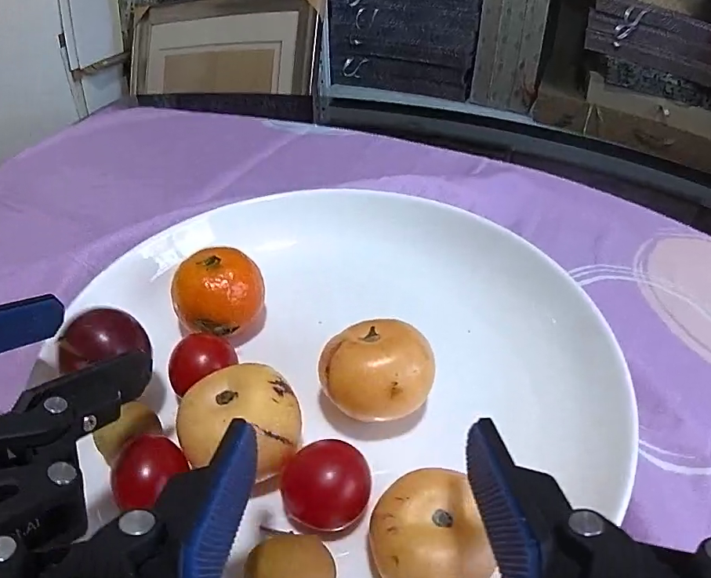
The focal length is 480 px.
In camera coordinates, point (457, 441) has a depth of 7 inches.
Measured from the camera, point (565, 112) is 41 inches away.
From the lens, point (626, 268) is about 11 inches away.
